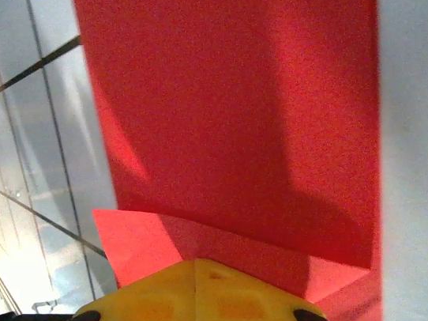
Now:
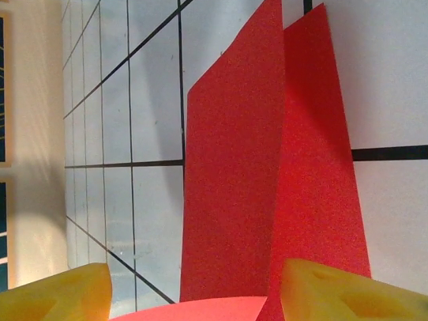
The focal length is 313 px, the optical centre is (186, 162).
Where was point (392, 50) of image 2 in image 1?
out of view
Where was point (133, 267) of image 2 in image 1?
[30, 206]
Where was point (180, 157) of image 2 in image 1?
[39, 60]
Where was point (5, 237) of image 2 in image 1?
out of view
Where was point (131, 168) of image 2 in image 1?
[4, 93]
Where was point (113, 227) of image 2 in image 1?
[6, 169]
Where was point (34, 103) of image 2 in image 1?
out of view
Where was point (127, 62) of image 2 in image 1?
out of view
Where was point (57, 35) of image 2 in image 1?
out of view
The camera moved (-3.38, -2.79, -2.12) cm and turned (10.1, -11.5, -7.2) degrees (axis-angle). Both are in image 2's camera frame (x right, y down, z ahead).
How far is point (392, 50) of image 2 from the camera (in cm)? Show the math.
Match in image 1: out of view, so can't triangulate
Estimated depth ≈ 9.1 cm
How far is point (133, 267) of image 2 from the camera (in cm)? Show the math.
Match in image 1: (30, 206)
Lens distortion: small
Without the rotation = (30, 206) rotated by (-10.1, 11.5, 7.2) degrees = (91, 243)
Disparity in x = 91 - 133 = -42 px
Pixels from centre = 91 - 186 = -95 px
Depth = (focal length * move right - pixels from centre * move ahead) / disparity = (313 * (-3.38) - (-95) * (-2.12)) / (-42) = (-1057.94 - 201.4) / (-42) = -1259.34 / (-42) = 30.0 cm
